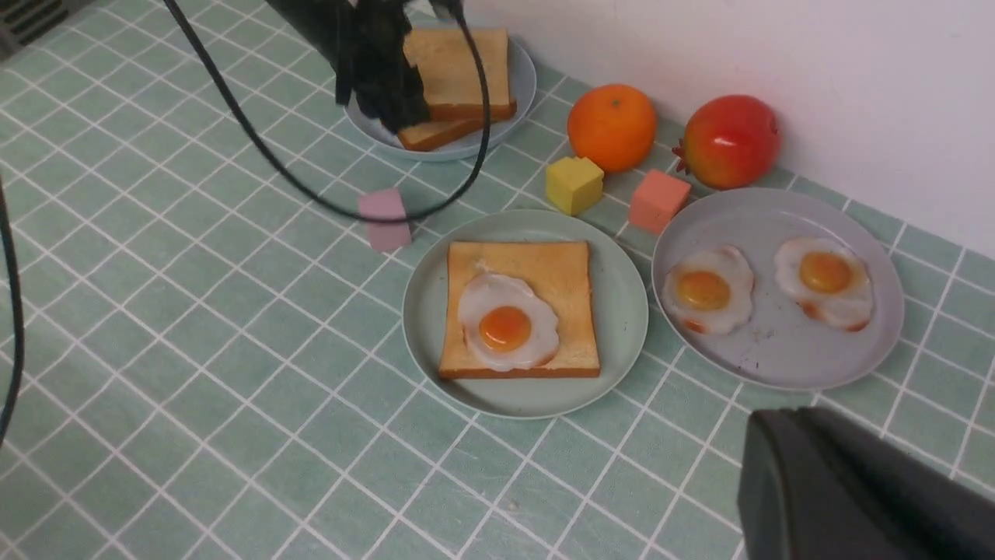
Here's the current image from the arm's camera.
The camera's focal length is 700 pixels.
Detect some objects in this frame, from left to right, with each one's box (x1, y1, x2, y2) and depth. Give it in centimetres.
1. gray plate: [346, 37, 537, 162], 68.6 cm
2. pink block: [358, 188, 411, 253], 57.4 cm
3. gray plate: [402, 210, 648, 419], 55.0 cm
4. bread slice: [403, 27, 517, 122], 67.4 cm
5. bread slice: [439, 241, 601, 380], 55.2 cm
6. fried egg: [457, 272, 559, 372], 51.7 cm
7. yellow block: [546, 156, 604, 216], 58.3 cm
8. orange fruit: [567, 84, 657, 173], 59.5 cm
9. orange block: [629, 170, 691, 235], 57.3 cm
10. gray plate: [652, 187, 904, 390], 52.9 cm
11. fried egg: [661, 245, 755, 334], 54.9 cm
12. fried egg: [774, 237, 874, 332], 55.1 cm

